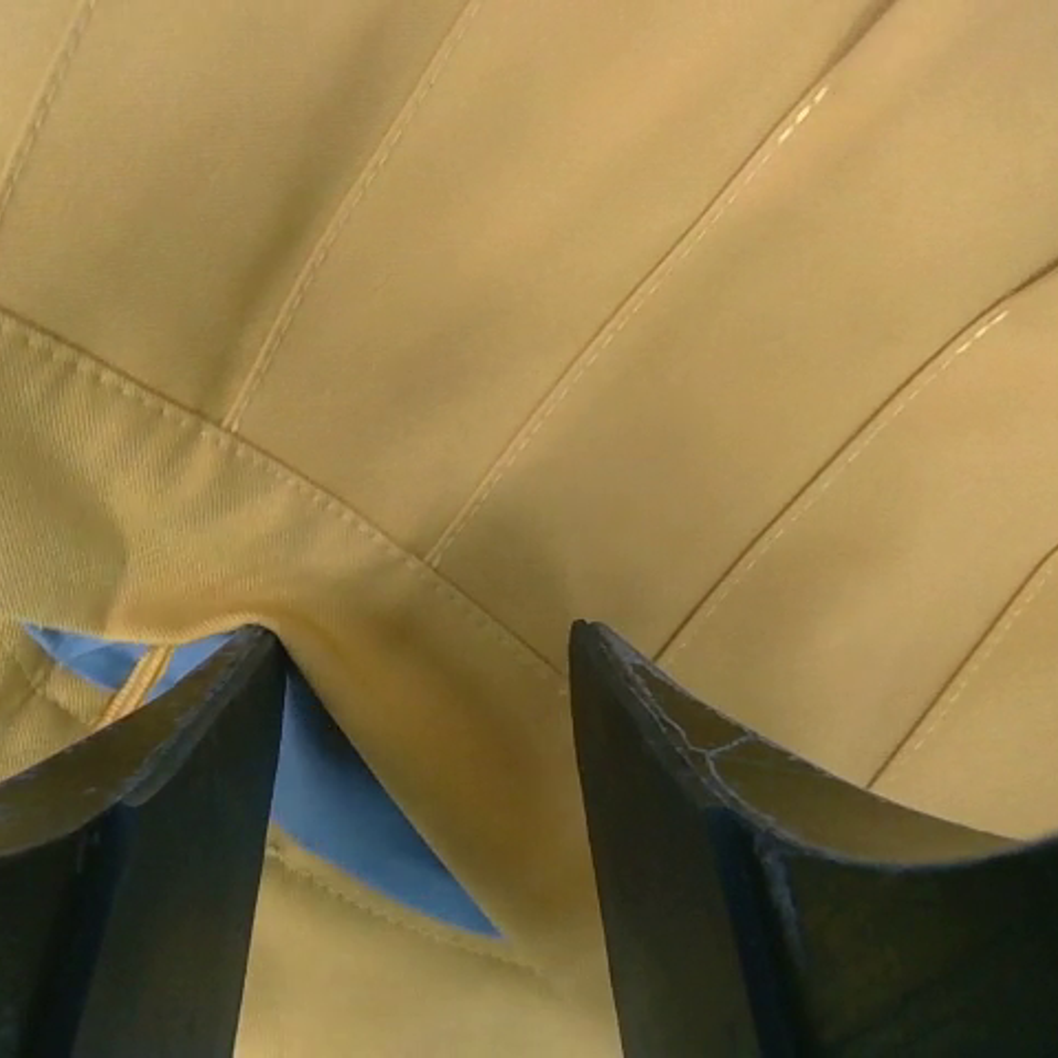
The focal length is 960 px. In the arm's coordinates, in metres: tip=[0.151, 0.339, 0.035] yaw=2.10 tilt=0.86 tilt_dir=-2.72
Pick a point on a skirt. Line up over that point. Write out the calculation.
Skirt: pixel (497, 331)
Spot straight below the gripper: (417, 631)
Offset right in the image ≈ 0.013 m
Offset up in the image ≈ 0.049 m
Image right, in the arm's axes = (cos(yaw), sin(yaw)) = (cos(2.10), sin(2.10)) = (-0.505, 0.863)
Image up, in the arm's axes = (-sin(yaw), cos(yaw)) = (-0.863, -0.505)
Move = offset right * image right + offset up * image up = 0.013 * (-0.505, 0.863) + 0.049 * (-0.863, -0.505) = (-0.049, -0.014) m
Goal = tip + move = (0.151, 0.339) + (-0.049, -0.014) = (0.102, 0.325) m
Length of the move = sqrt((-0.049)^2 + (-0.014)^2) = 0.051 m
Lined up to begin with (within 0.02 m)? 0.051 >= 0.02, so no
